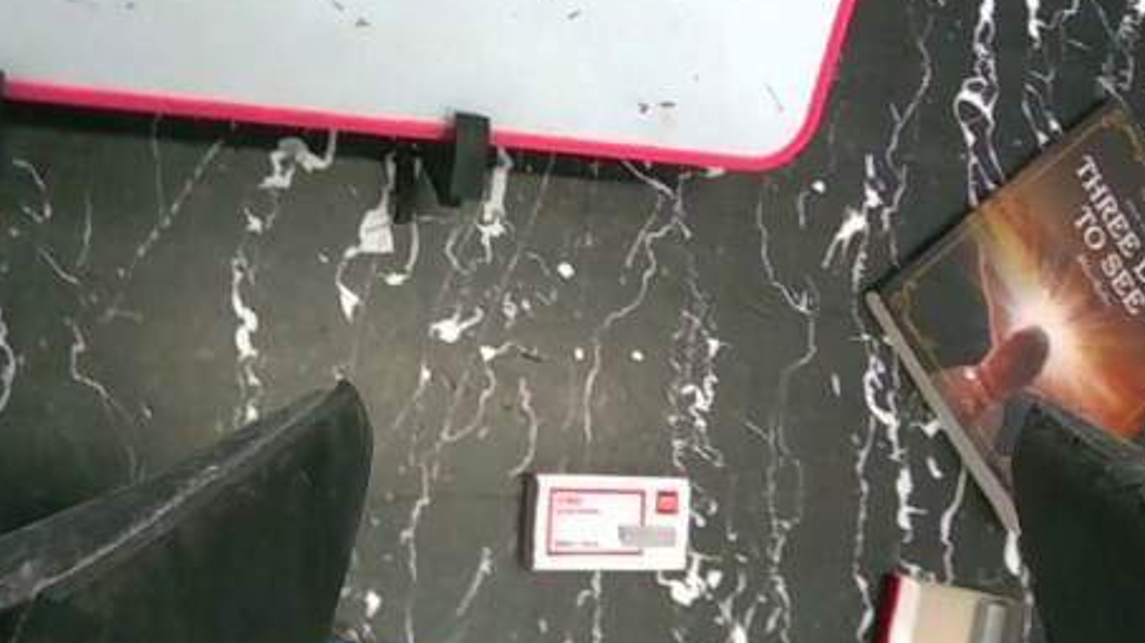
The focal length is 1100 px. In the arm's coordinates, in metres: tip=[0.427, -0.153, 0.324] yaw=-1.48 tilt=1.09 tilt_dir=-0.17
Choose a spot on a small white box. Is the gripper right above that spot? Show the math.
Small white box: at (604, 518)
Spot straight below the gripper: (331, 429)
Error right in the image ≈ 0.108 m
Error up in the image ≈ -0.035 m
Image right, in the arm's axes = (cos(yaw), sin(yaw)) = (cos(-1.48), sin(-1.48)) = (0.091, -0.996)
Image up, in the arm's axes = (-sin(yaw), cos(yaw)) = (0.996, 0.091)
Move = error right × image right + error up × image up = 0.108 × (0.091, -0.996) + (-0.035) × (0.996, 0.091) = (-0.025, -0.111) m
New position = tip + move = (0.427, -0.153) + (-0.025, -0.111) = (0.402, -0.264) m
Distance to move = √((-0.025)² + (-0.111)²) = 0.114 m
Lined up (within 0.02 m)? 0.114 ≥ 0.02, so no
